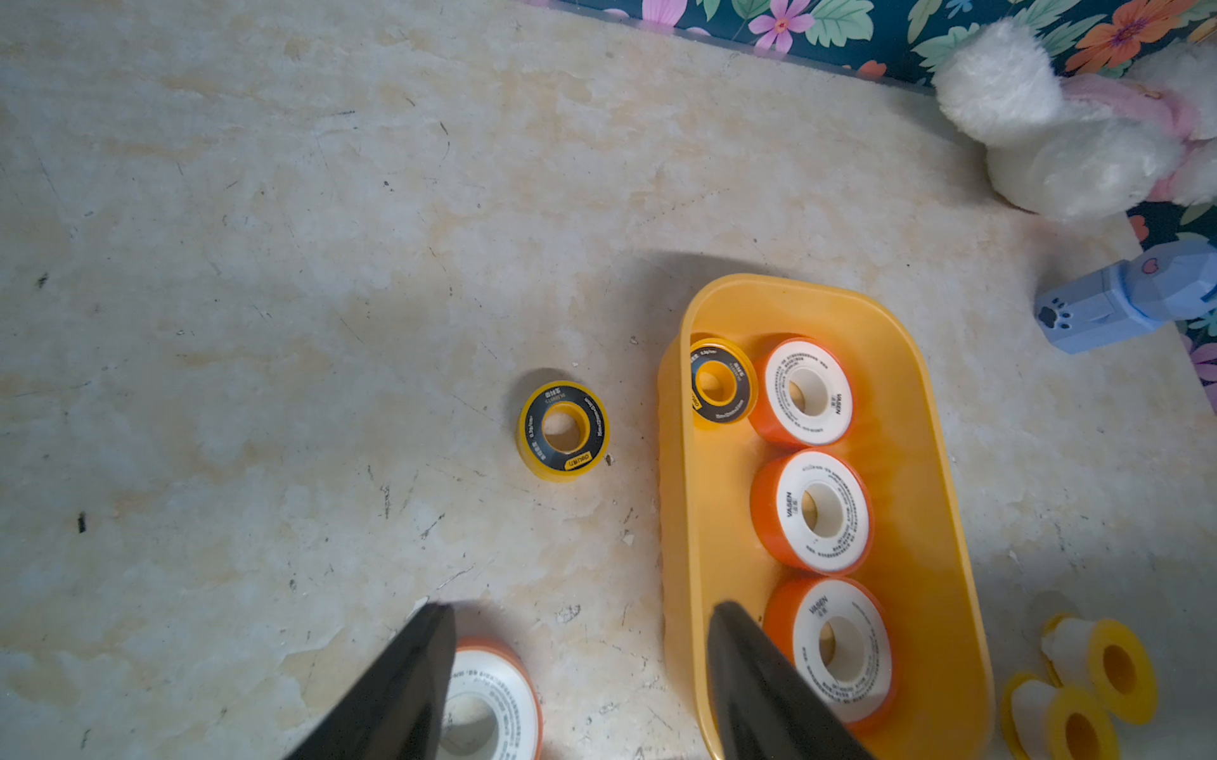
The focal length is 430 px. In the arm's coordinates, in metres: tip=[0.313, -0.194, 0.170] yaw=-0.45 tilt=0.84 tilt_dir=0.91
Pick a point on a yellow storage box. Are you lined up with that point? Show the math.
Yellow storage box: pixel (921, 500)
Where the gripper would land, going straight down: (526, 575)
Offset right in the image ≈ 0.223 m
Offset up in the image ≈ 0.038 m
Image right, in the arm's axes = (cos(yaw), sin(yaw)) = (cos(-0.45), sin(-0.45)) = (0.900, -0.435)
Image up, in the arm's axes = (-sin(yaw), cos(yaw)) = (0.435, 0.900)
Move = offset right × image right + offset up × image up = 0.223 × (0.900, -0.435) + 0.038 × (0.435, 0.900) = (0.217, -0.063) m
Goal = tip + move = (0.313, -0.194) + (0.217, -0.063) = (0.530, -0.257) m
Length of the move = √(0.217² + (-0.063)²) = 0.226 m
Lined up (within 0.02 m)? 0.226 ≥ 0.02, so no
